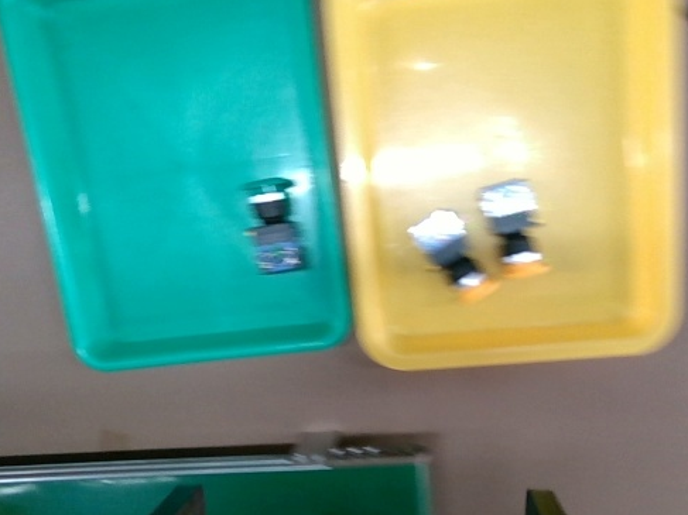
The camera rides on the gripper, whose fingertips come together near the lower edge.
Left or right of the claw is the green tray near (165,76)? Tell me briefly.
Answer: Left!
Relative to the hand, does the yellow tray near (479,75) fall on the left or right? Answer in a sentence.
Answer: The answer is right.
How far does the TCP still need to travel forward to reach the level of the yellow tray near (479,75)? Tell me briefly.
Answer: About 309 mm, forward only.
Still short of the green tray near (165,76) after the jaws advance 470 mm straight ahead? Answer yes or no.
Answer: no
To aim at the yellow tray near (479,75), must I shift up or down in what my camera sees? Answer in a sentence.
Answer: Nudge it up.
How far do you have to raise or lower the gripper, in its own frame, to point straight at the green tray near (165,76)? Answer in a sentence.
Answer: It's 217 mm up.
